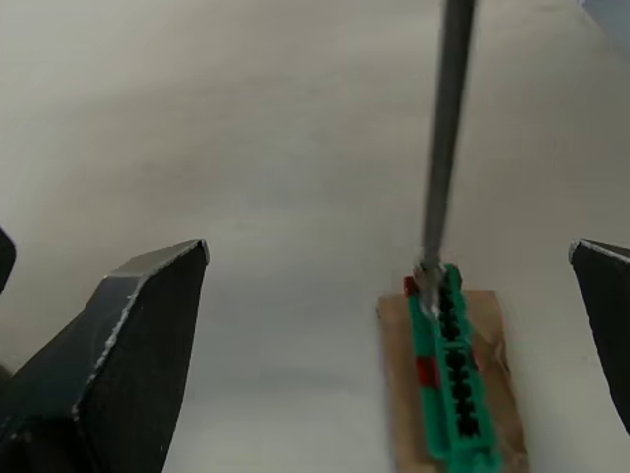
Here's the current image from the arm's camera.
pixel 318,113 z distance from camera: 7.7 in
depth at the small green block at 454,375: 4.4 in
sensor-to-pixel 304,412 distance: 4.8 in
